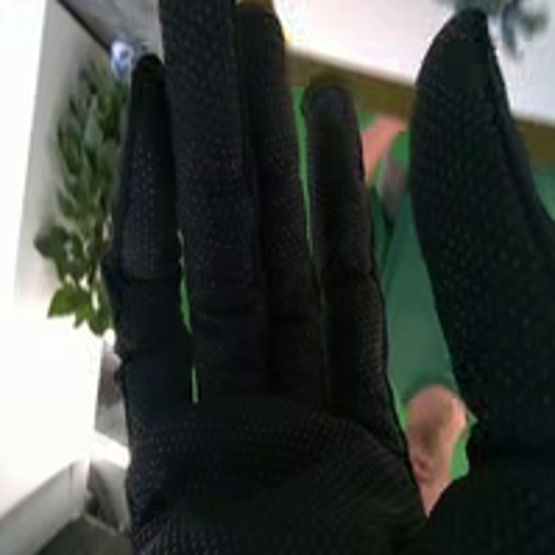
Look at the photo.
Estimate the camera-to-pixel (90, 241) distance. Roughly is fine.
Looking through the camera, pixel (90, 241) is about 2.5 m away.
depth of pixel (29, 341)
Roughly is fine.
Pixel (29, 341) is at a depth of 2.3 m.
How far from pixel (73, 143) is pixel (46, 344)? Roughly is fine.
In the real scene, pixel (46, 344) and pixel (73, 143) are separated by 0.9 m, point to point.
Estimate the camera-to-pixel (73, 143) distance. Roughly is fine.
Pixel (73, 143) has a depth from the camera of 2.4 m.
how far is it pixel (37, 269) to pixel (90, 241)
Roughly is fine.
The vector from pixel (37, 269) to pixel (90, 241) has a length of 0.4 m.
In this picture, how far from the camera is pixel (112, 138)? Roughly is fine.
The estimated depth of pixel (112, 138) from the camera is 2.5 m.
